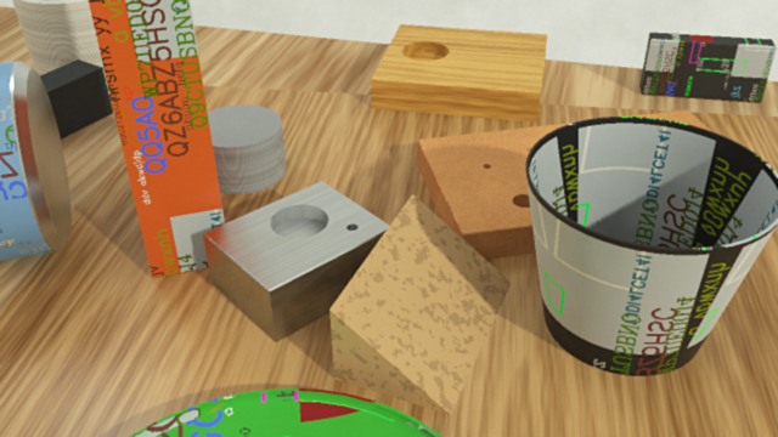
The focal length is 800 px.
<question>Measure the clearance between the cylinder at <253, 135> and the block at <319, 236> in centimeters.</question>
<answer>4.8 centimetres</answer>
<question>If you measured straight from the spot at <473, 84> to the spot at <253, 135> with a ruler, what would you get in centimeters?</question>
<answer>13.8 centimetres</answer>
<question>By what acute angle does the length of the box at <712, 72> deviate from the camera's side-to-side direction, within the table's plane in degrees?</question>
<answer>11 deg</answer>
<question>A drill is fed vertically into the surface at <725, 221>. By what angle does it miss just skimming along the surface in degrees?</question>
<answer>11 deg</answer>
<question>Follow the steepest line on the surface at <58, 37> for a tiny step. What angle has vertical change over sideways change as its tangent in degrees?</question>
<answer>88 deg</answer>
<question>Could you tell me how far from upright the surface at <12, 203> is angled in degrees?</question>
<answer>4 deg</answer>
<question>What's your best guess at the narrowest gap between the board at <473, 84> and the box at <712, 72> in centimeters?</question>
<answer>6.0 centimetres</answer>
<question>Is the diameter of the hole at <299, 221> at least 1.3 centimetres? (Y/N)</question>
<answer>Y</answer>
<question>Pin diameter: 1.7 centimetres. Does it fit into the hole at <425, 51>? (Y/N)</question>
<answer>Y</answer>
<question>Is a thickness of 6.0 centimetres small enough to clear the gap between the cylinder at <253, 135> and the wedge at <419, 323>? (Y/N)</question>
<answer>Y</answer>
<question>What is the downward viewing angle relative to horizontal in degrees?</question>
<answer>35 deg</answer>
